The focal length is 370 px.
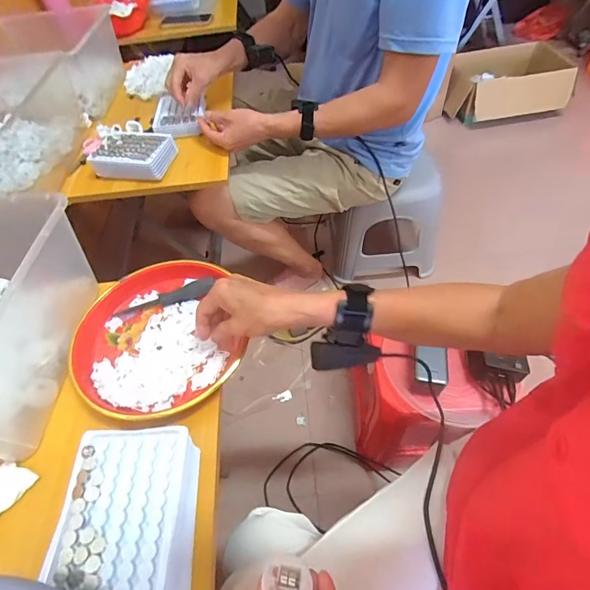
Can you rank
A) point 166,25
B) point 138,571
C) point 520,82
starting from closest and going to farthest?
1. point 138,571
2. point 166,25
3. point 520,82

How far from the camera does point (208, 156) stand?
72.8 cm

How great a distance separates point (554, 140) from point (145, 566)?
2058 mm

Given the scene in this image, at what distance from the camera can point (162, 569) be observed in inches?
10.90

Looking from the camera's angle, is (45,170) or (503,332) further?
(45,170)

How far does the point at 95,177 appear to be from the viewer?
2.315ft

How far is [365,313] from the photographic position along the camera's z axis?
35.8cm

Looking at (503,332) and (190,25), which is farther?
(190,25)

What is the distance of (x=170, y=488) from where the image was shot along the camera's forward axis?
310 millimetres

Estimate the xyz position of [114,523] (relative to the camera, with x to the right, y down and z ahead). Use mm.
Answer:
(-146, 184, 297)

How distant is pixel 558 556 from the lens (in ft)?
0.738

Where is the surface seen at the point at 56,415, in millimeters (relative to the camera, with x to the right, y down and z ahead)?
(-266, 134, 409)

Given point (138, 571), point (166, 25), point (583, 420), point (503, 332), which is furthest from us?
point (166, 25)

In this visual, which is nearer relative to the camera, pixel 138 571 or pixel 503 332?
pixel 138 571

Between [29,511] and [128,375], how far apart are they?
157 millimetres

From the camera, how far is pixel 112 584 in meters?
0.272

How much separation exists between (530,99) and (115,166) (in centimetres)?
168.6

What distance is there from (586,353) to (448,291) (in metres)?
0.140

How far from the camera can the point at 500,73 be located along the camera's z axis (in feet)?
5.636

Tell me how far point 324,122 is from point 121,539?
2.119ft

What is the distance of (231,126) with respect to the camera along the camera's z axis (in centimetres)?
67.5

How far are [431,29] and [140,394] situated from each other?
71.2 centimetres

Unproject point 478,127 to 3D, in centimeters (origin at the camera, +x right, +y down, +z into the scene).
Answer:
(79.5, -72.5, 159.2)
